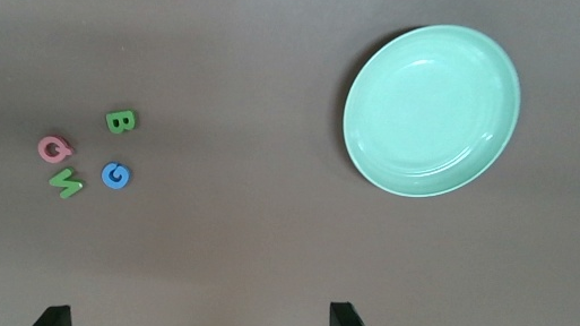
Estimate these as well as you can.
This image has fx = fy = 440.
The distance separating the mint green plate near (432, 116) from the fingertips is 43.9 cm.
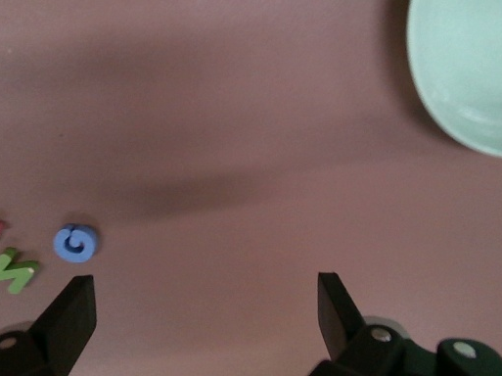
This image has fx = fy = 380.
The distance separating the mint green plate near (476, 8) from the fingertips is 24.1 cm.
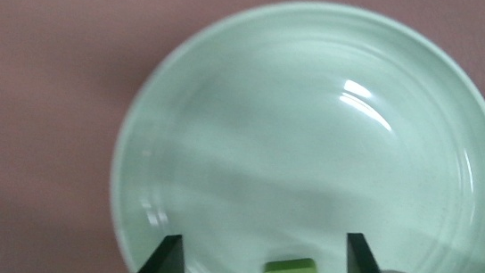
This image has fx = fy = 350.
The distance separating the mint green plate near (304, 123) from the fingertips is 6.6 cm.
